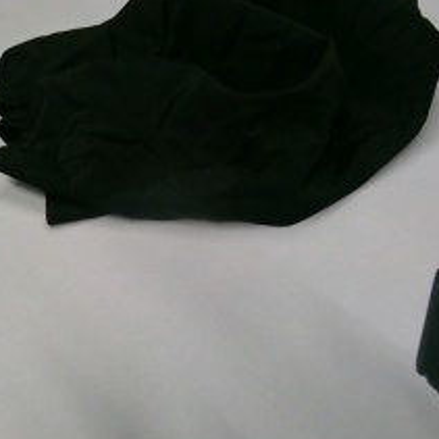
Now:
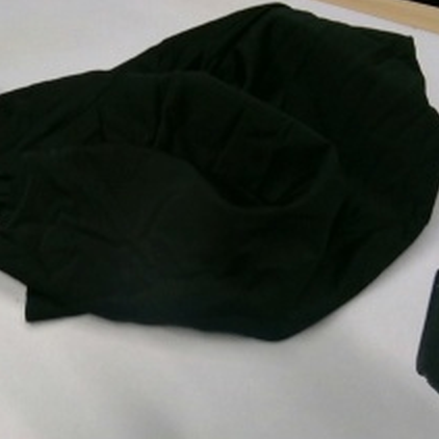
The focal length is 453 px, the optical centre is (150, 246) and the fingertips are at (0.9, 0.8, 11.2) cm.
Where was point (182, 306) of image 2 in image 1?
[196, 192]
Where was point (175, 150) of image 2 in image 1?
[184, 58]
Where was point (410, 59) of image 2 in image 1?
out of view
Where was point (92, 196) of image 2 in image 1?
[106, 103]
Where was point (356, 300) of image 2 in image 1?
[360, 191]
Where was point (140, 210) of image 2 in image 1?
[152, 111]
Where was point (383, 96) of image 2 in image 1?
[377, 9]
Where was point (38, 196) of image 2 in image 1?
[54, 113]
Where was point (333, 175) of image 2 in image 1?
[333, 65]
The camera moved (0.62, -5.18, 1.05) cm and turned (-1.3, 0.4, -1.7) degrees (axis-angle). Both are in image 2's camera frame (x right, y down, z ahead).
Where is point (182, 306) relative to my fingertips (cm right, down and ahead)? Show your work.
Same point in image 1: (196, 192)
Lens distortion: small
Without the rotation = (196, 192) rotated by (1.3, -0.4, 1.7) degrees = (195, 183)
Disparity in y = 183 - 306 = -123 px
Pixels from centre = 183 - 246 = -63 px
Depth = (focal length * move down - pixels from centre * move ahead) / disparity = (453 * (-5.18) - (-63) * 1.05) / (-123) = (-2346.54 - (-66.15)) / (-123) = -2280.39 / (-123) = 18.5 cm
Right of the camera = (x - centre x) * depth / focal length = (182 - 150) * 18.5 / 453 = 1.3 cm
Down from the camera = (y - centre y) * depth / focal length = (306 - 246) * 18.5 / 453 = 2.5 cm
Offset = (right, down, depth) - fingertips = (1.3, 2.5, 18.5) - (0.9, 0.8, 11.2) = (0.4, 1.7, 7.3) cm
Between the fingers? no
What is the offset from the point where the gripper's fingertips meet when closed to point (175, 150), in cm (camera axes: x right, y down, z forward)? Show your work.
Same point in image 1: (184, 58)
Lens distortion: small
Without the rotation = (184, 58) rotated by (1.3, -0.4, 1.7) degrees = (187, 47)
Disparity in y = 47 - 150 = -103 px
Pixels from centre = 47 - 246 = -199 px
Depth = (focal length * move down - pixels from centre * move ahead) / disparity = (453 * (-5.18) - (-199) * 1.05) / (-103) = (-2346.54 - (-208.95)) / (-103) = -2137.59 / (-103) = 20.8 cm
Right of the camera = (x - centre x) * depth / focal length = (175 - 150) * 20.8 / 453 = 1.1 cm
Down from the camera = (y - centre y) * depth / focal length = (150 - 246) * 20.8 / 453 = -4.4 cm
Offset = (right, down, depth) - fingertips = (1.1, -4.4, 20.8) - (0.9, 0.8, 11.2) = (0.2, -5.2, 9.6) cm
Between the fingers? no
